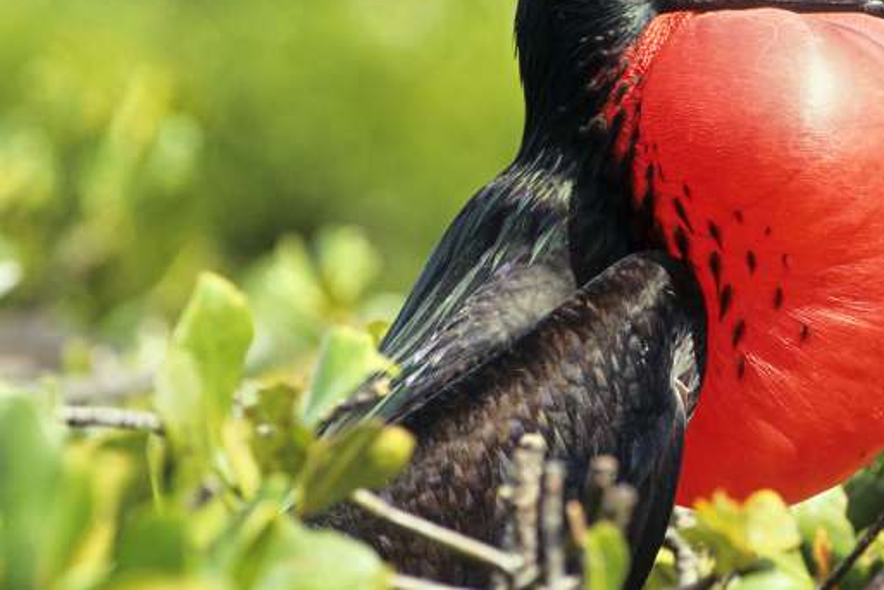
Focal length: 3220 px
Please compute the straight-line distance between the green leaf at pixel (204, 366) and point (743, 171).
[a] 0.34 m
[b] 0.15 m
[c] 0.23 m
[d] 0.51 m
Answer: a
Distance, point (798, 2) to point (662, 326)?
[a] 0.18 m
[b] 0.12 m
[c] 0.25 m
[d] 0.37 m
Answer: a
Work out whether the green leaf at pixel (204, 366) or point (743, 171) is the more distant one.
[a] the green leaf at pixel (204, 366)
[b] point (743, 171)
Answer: b
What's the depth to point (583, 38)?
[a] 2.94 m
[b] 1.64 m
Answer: b
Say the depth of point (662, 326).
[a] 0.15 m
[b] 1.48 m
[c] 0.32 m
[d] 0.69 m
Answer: b
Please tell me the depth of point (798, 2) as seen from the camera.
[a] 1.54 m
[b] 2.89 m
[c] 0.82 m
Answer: a
